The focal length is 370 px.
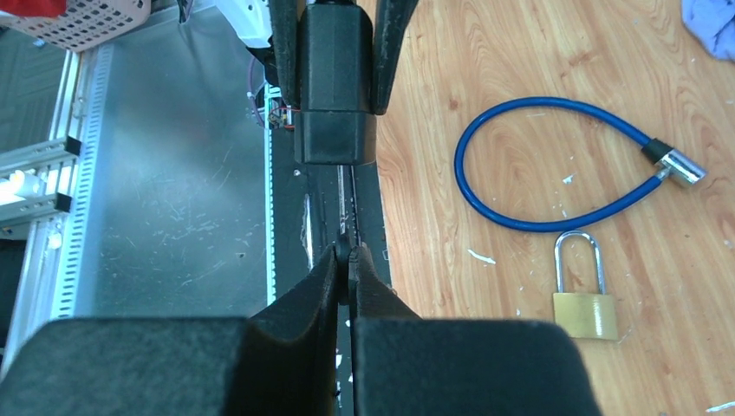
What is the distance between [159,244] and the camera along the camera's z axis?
1.860ft

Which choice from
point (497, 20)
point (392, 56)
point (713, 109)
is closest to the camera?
point (392, 56)

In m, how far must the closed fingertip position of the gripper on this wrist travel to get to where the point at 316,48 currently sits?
0.08

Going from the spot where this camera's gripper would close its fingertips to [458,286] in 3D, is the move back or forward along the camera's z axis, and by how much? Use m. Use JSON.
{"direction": "forward", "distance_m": 0.287}

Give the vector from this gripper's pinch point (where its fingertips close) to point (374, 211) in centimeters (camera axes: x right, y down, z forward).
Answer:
(1.9, -1.3, 34.8)

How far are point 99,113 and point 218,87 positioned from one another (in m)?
0.26

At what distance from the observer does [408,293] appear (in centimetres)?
44.9

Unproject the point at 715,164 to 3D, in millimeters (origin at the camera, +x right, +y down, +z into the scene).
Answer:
(382, -45, 402)

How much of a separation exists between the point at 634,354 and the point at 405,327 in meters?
0.45

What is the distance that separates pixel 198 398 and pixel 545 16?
61.2 centimetres

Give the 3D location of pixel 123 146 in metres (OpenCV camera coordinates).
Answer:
(-0.425, -0.106, 0.653)

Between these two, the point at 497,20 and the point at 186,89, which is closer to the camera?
the point at 497,20

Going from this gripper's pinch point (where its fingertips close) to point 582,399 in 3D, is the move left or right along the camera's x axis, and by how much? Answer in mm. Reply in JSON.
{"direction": "right", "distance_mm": 24}

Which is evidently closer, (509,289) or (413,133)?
(509,289)

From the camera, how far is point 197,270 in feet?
1.75

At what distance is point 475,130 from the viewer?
482 mm

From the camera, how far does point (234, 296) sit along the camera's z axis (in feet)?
1.66

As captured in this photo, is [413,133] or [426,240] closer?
[426,240]

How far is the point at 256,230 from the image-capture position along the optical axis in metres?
0.53

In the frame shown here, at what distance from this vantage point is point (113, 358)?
32 mm

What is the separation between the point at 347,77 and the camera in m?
0.11

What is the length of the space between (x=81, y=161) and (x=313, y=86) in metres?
0.75

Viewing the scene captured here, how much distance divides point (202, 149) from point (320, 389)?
60.1 centimetres

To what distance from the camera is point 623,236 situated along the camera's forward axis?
15.95 inches

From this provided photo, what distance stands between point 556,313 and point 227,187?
0.47 m

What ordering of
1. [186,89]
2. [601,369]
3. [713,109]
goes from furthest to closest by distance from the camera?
[186,89], [713,109], [601,369]

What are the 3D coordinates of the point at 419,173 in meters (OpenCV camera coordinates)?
(0.073, -0.042, 0.490)
